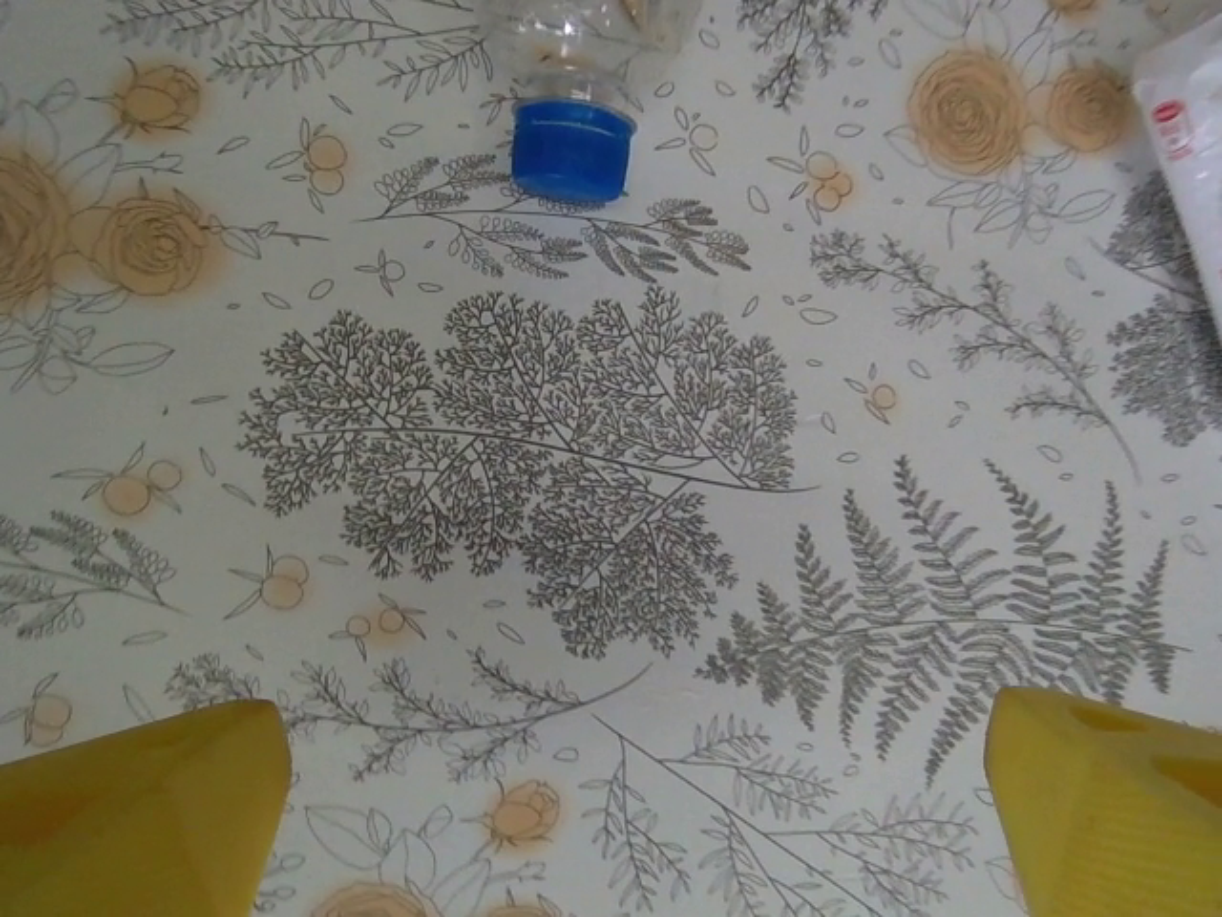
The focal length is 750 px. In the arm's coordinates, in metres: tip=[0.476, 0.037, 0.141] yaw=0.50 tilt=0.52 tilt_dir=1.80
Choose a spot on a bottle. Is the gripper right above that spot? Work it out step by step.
Bottle: at (579, 56)
Spot straight below the gripper: (564, 600)
Gap right in the picture ~ 0.006 m
Gap up in the picture ~ 0.157 m
Picture right, in the arm's axes = (cos(yaw), sin(yaw)) = (cos(0.50), sin(0.50)) = (0.878, 0.479)
Picture up, in the arm's axes = (-sin(yaw), cos(yaw)) = (-0.479, 0.878)
Move = gap right * picture right + gap up * picture up = 0.006 * (0.878, 0.479) + 0.157 * (-0.479, 0.878) = (-0.070, 0.141) m
New position = tip + move = (0.476, 0.037) + (-0.070, 0.141) = (0.406, 0.178) m
Distance to move = sqrt((-0.070)**2 + 0.141**2) = 0.157 m
Lined up (within 0.02 m)? 0.157 >= 0.02, so no
